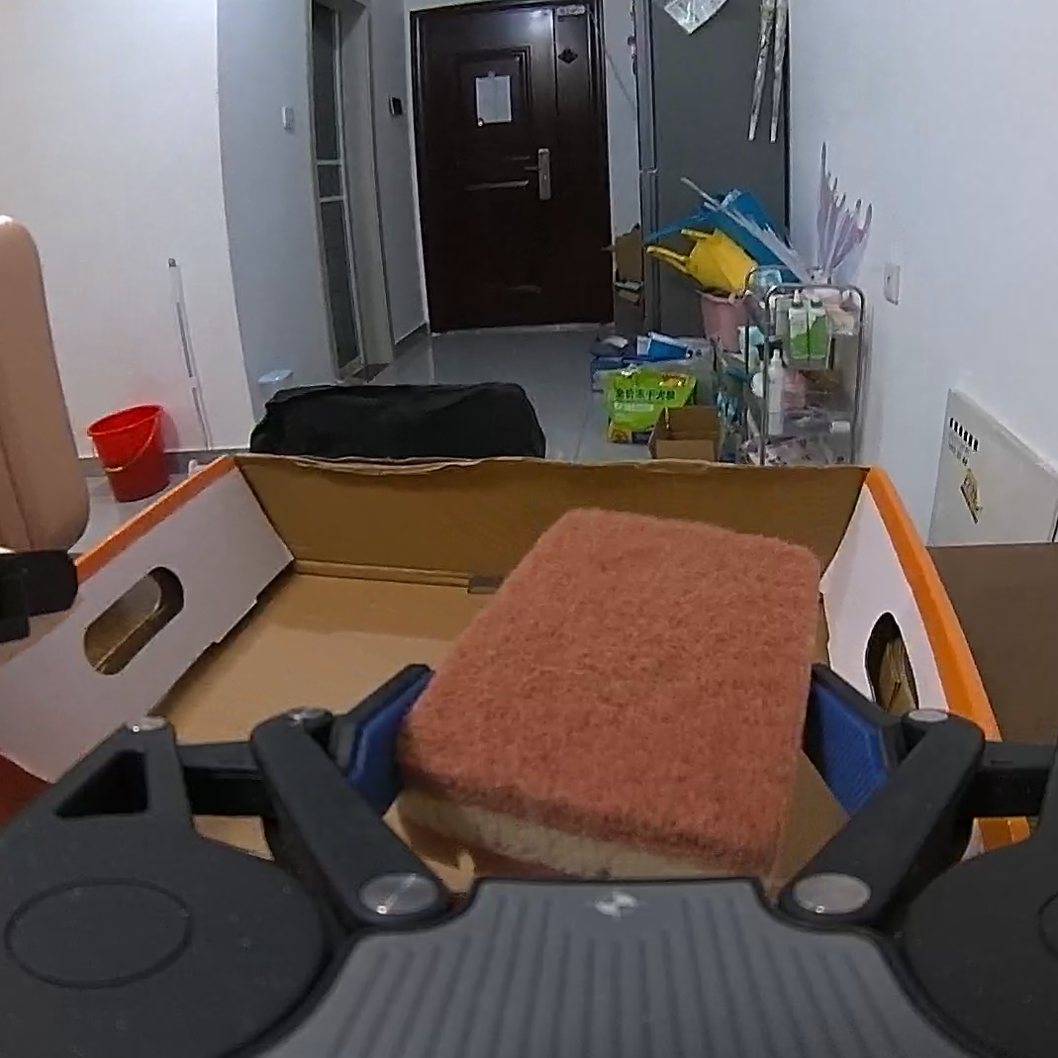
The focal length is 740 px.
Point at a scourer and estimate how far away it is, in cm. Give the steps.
Location: (632, 677)
Opposite edges: (430, 678), (806, 713)
Size in pixels = √((806 − 430)² + (713 − 678)²) = 378 px
Real size ≈ 6.4 cm
Depth = focal length × real size / size in pixels = 740 × 6.4 / 378 = 12.5 cm
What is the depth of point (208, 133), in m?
2.01
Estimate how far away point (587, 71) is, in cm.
379.9
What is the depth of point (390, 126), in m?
3.62
